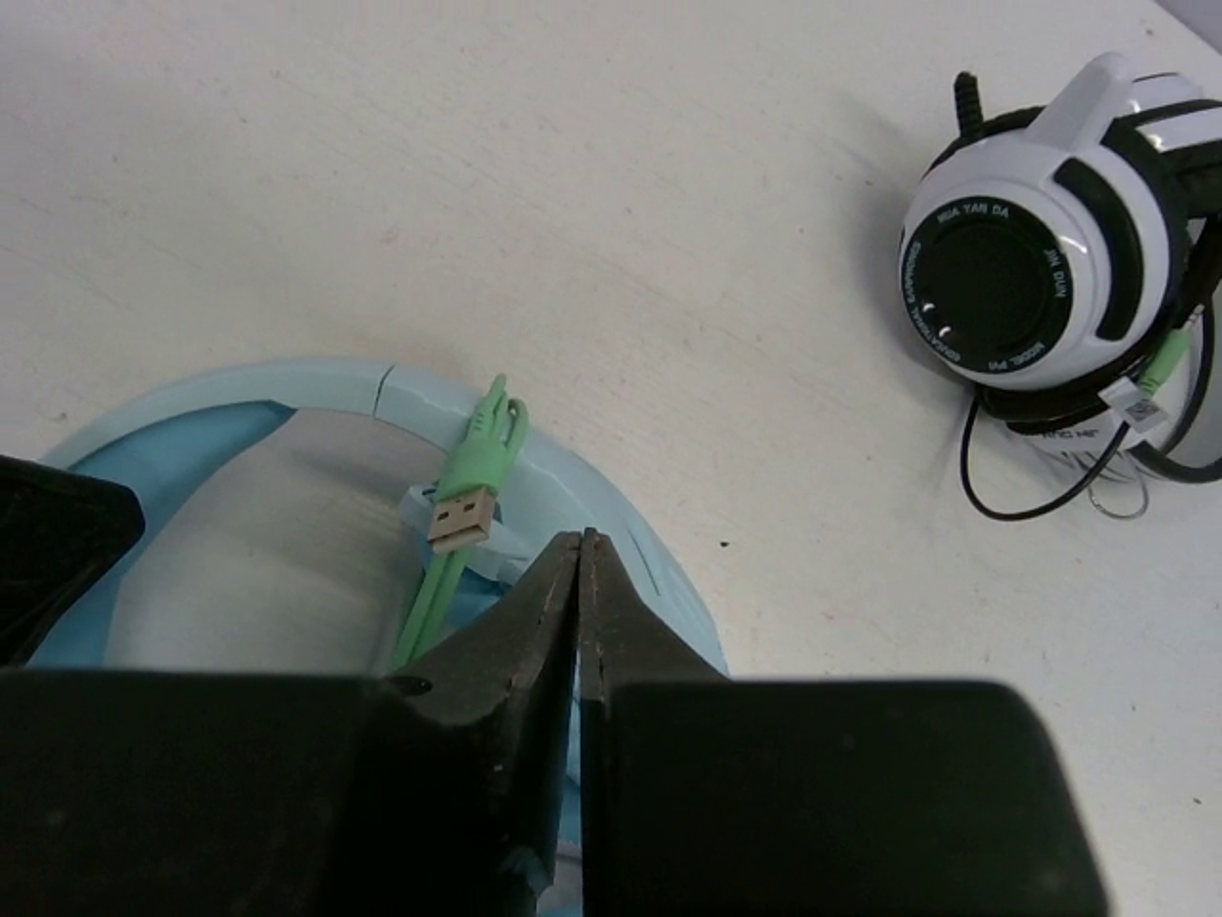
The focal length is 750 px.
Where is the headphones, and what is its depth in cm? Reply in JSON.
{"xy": [1054, 268], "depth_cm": 24.7}
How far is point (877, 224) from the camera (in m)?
0.331
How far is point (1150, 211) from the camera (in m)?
0.239
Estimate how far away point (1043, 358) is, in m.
0.266
